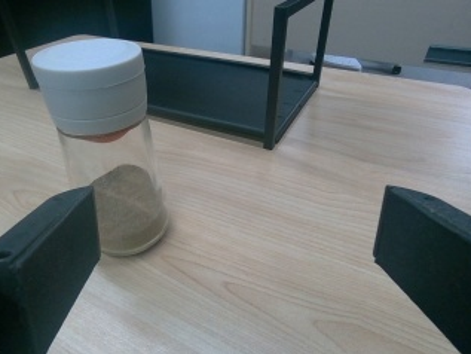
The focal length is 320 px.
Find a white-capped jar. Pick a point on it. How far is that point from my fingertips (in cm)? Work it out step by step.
Where the fingertips would meet: pixel (234, 197), depth ≈ 11.2 cm
White-capped jar: pixel (89, 76), depth ≈ 17.9 cm
Forward = object depth - fingertip depth = 17.9 - 11.2 = 6.7 cm
Right of the fingertips ≈ -7.5 cm
Down from the fingertips ≈ -6.3 cm
Straight-line distance = sqrt(forward^2 + right^2 + down^2) = sqrt(6.7^2 + (-7.5)^2 + (-6.3)^2) = 11.9 cm
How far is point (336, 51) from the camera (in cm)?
157.6
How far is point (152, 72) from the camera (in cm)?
58.2
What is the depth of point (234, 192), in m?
0.328
